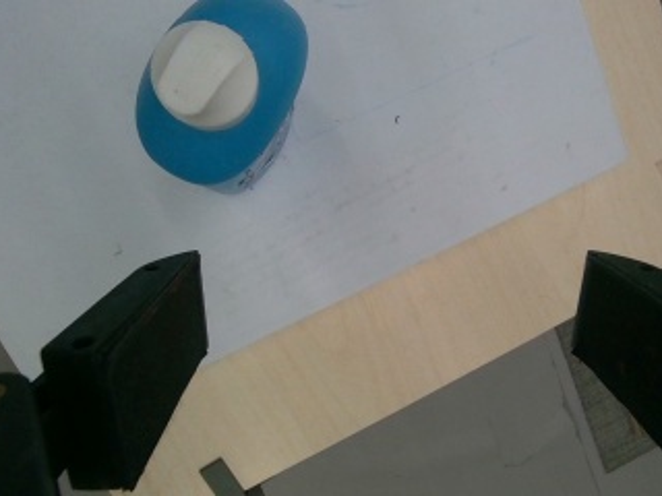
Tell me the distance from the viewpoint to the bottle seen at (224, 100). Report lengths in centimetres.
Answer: 15.1 centimetres.
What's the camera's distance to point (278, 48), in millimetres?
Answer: 168 millimetres.
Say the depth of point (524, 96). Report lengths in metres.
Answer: 0.350 metres.
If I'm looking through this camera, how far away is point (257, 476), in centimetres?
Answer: 35.9 centimetres.
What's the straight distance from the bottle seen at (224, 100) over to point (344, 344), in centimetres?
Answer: 24.4 centimetres.
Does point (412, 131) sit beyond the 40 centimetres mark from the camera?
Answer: Nope.
